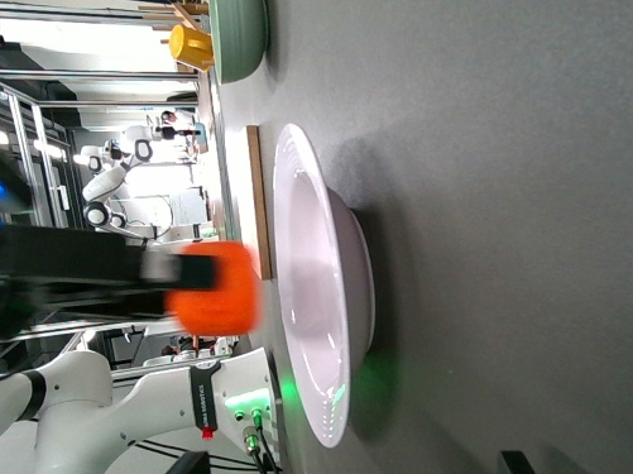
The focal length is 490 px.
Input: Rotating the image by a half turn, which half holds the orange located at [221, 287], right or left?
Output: right
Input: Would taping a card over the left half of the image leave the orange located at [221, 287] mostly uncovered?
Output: no
